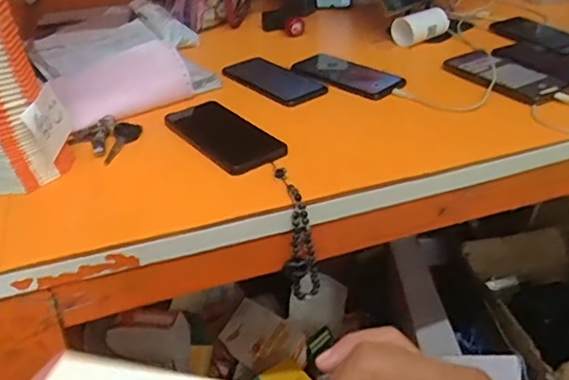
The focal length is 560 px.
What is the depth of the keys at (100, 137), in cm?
66.7
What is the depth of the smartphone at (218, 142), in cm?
67.3
